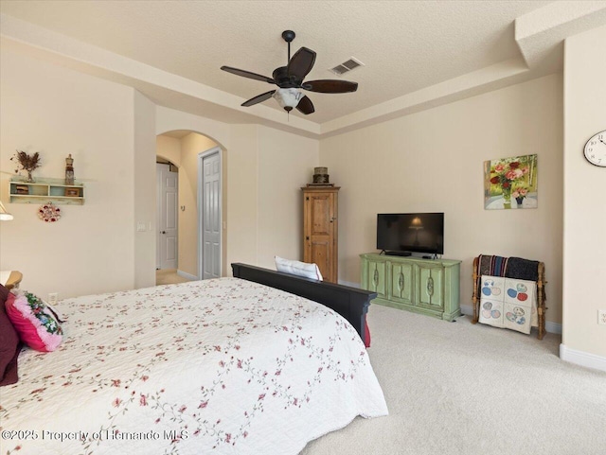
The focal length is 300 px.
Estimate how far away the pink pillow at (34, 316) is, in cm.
133.1
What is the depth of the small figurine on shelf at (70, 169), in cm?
307.6
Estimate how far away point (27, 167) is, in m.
2.846
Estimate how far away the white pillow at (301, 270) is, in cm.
252.7
